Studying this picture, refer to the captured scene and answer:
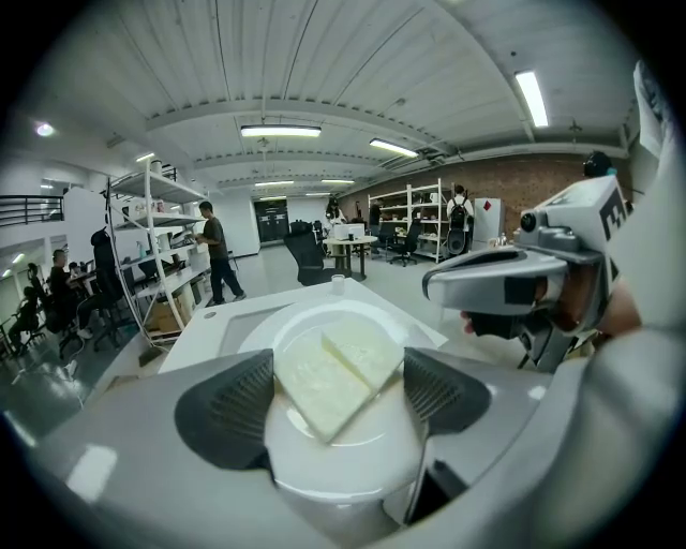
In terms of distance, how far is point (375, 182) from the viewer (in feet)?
16.318

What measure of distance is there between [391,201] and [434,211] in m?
1.500

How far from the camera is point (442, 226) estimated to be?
3281mm

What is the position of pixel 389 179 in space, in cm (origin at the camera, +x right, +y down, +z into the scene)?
(150.7, -301.7, 463.6)

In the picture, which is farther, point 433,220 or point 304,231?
point 433,220

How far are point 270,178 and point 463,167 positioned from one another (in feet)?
17.621

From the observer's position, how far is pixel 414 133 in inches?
86.19

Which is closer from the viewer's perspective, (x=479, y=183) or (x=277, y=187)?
(x=479, y=183)

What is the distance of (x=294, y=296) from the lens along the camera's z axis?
654 mm

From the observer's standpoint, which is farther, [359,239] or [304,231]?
[359,239]

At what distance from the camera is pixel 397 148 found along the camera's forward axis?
7.898 ft

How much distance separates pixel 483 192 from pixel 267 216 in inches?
244.28

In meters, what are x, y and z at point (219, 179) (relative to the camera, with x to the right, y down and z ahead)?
(-3.657, -2.808, 3.719)

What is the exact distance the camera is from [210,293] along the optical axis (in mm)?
2090

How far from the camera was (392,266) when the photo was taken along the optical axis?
10.917ft

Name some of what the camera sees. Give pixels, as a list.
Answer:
- white plate (322, 468)

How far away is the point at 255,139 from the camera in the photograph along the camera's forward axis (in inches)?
88.75

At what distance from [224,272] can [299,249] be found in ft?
4.231
